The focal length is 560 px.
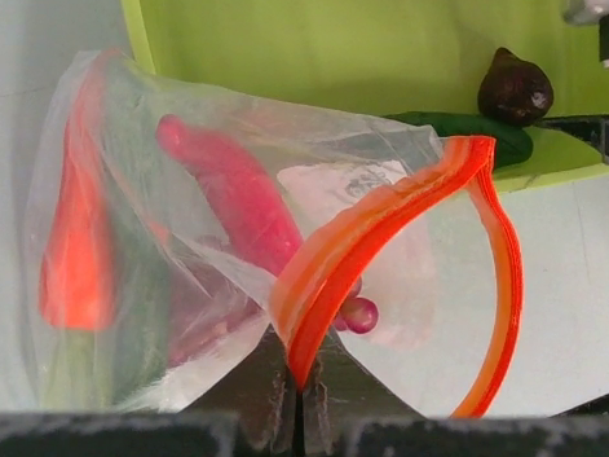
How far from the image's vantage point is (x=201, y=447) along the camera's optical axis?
0.033 metres

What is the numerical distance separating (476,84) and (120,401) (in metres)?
0.332

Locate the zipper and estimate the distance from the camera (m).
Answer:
[378,223], 0.115 m

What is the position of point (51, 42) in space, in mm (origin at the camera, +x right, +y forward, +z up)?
(-150, 332, 110)

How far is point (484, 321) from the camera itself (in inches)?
16.44

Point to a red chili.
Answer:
(235, 190)

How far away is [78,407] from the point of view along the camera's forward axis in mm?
311

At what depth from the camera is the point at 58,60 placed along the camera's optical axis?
33.3cm

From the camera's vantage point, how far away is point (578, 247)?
453mm

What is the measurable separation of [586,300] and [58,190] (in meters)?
0.404

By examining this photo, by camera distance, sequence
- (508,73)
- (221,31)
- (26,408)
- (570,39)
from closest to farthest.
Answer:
(26,408) → (221,31) → (508,73) → (570,39)

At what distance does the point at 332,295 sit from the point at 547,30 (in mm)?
427

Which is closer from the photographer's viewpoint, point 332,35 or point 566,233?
point 332,35

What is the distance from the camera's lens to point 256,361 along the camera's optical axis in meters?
0.101

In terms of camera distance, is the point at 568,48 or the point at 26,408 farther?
the point at 568,48

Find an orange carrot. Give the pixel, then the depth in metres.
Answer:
(78,255), 0.297 metres

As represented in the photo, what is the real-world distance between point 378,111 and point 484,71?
0.098m

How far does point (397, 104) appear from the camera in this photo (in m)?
0.403

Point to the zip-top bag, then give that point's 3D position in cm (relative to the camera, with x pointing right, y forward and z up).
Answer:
(132, 139), at (-8.7, 28.4, 4.5)

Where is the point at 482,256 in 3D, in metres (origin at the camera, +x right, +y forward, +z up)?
(0.135, 0.419, -0.022)

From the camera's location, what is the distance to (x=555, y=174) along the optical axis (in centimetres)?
35.3
